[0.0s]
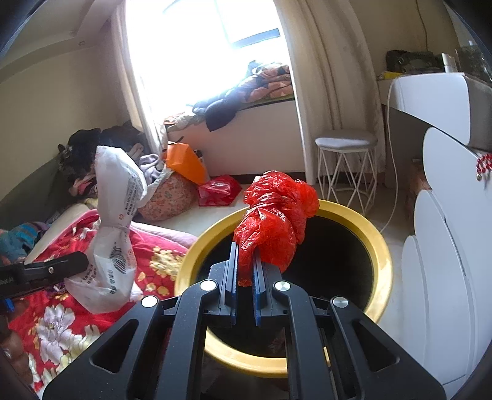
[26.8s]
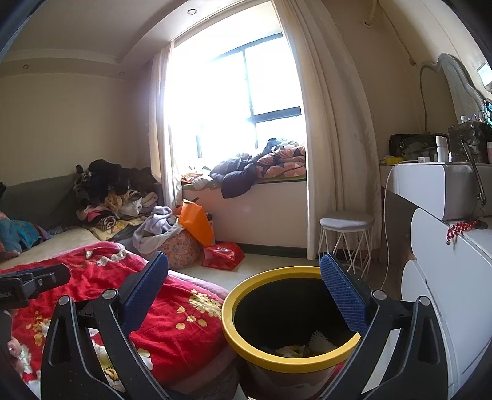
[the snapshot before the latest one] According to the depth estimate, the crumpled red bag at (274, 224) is twelve centimetres from the camera.
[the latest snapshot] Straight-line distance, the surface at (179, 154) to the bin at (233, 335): two hundred eight centimetres.
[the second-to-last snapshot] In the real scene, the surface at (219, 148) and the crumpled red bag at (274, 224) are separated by one hundred fifty-six centimetres, point to point.
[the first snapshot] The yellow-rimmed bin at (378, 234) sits nineteen centimetres from the camera.
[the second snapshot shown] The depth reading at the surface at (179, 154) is two hundred two centimetres.
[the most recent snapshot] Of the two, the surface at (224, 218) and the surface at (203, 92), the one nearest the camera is the surface at (224, 218).
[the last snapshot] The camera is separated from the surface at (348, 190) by one hundred fifteen centimetres.
